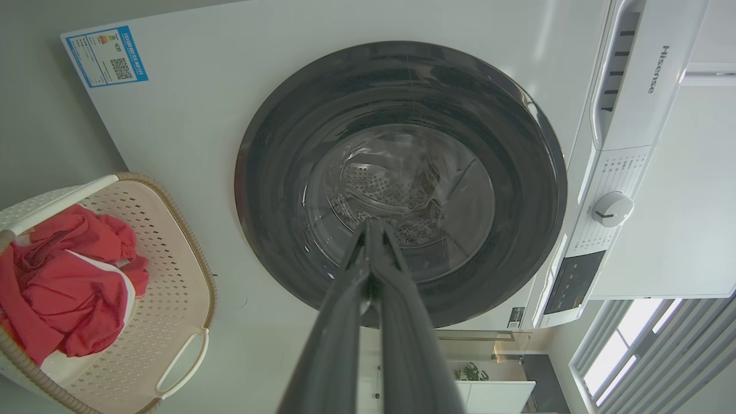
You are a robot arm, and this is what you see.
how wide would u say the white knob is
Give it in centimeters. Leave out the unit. 5.1
